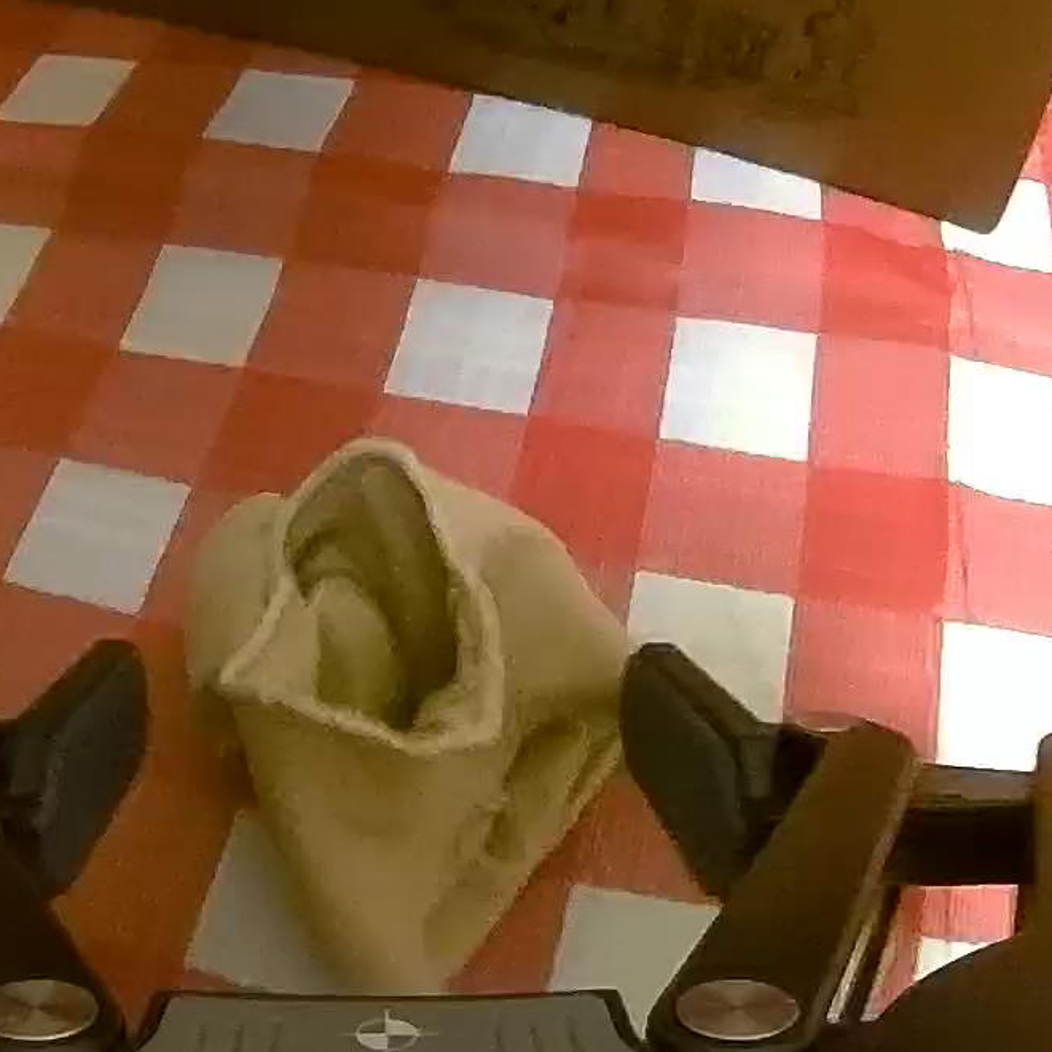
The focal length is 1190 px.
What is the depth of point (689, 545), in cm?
19.4
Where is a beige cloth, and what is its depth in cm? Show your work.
Position in the image: (408, 655)
Opposite edges: (257, 792), (599, 603)
Size in the image = √((599 - 257)² + (792 - 603)²) = 391 px
True size ≈ 4.7 cm
Distance from the camera = focal length · true size / size in the image = 1190 · 4.7 / 391 = 14.3 cm
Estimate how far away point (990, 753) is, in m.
0.165
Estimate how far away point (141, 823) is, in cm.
17.3
